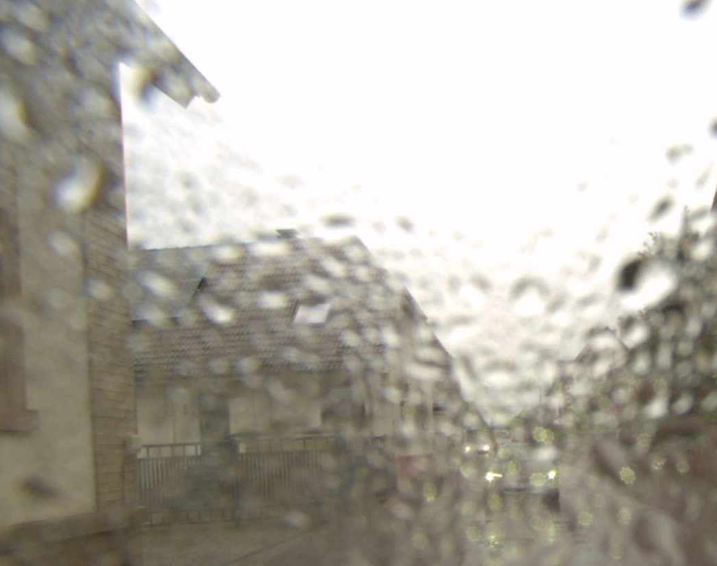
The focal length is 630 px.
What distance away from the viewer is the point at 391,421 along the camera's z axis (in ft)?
57.4

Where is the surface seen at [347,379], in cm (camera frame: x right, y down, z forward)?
(-16, 263, 1811)

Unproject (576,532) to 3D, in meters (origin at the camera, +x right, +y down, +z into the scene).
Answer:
(3.61, 4.12, 9.62)

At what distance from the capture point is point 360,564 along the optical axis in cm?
819

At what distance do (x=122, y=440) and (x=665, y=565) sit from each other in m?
5.89

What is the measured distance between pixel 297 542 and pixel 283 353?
337 inches

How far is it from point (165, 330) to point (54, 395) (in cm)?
1652

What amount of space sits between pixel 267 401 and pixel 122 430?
12.5 metres

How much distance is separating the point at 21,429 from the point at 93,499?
0.84 m

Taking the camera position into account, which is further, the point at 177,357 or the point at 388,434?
the point at 177,357

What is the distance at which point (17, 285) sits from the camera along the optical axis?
227 inches

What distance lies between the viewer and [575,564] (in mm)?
7142

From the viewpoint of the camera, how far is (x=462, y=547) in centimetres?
890

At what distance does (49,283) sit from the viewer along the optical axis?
239 inches

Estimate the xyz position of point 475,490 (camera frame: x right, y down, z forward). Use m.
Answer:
(3.45, 6.15, 18.27)

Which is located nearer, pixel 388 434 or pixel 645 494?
pixel 645 494

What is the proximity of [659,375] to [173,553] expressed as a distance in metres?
13.7

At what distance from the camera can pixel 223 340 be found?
20.3 m

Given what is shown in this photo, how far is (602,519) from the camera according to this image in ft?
35.0

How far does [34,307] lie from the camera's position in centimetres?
587

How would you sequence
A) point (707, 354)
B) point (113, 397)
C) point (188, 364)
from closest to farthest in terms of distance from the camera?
point (113, 397)
point (707, 354)
point (188, 364)

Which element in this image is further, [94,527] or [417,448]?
[417,448]

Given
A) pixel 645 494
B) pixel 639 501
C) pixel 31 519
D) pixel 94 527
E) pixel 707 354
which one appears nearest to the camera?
pixel 31 519
